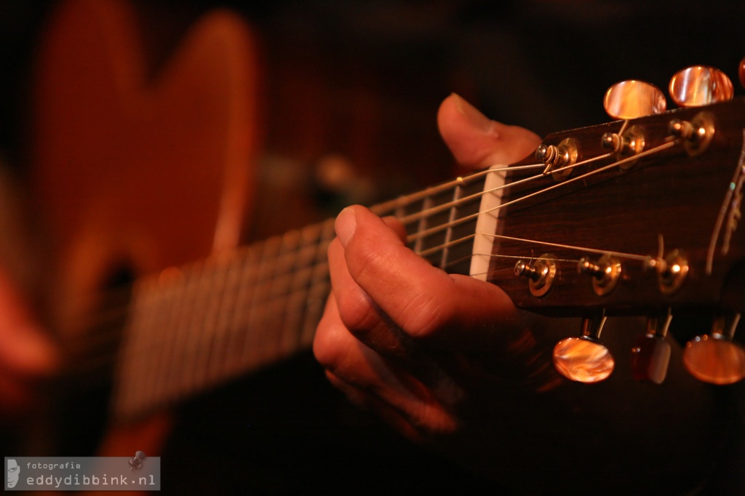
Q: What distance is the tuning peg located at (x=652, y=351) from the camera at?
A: The camera is 0.361 m from the tuning peg located at (x=652, y=351).
